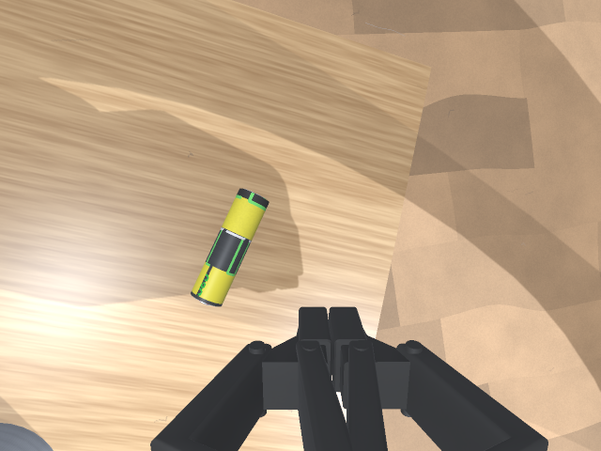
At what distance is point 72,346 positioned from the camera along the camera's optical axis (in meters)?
0.15

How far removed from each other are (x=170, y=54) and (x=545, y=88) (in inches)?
7.69

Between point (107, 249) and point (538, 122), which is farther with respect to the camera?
point (538, 122)

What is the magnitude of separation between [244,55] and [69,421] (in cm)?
17.5

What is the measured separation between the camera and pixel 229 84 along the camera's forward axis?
0.16 meters

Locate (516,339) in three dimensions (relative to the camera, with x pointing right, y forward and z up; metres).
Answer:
(0.115, 0.193, -0.061)

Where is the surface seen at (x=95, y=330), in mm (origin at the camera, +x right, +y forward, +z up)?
(-87, 153, -44)

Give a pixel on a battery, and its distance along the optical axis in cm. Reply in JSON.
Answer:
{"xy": [229, 248], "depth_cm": 15.0}

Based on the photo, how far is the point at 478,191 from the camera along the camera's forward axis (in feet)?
0.62

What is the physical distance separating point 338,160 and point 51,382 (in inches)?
6.18

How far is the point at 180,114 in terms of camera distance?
0.16 m

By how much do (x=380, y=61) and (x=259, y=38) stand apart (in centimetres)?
6.0

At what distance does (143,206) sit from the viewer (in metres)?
0.16

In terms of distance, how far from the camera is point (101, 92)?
15.4 centimetres

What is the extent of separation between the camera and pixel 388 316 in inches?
7.08

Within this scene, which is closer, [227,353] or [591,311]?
[227,353]

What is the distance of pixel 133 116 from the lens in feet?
0.51
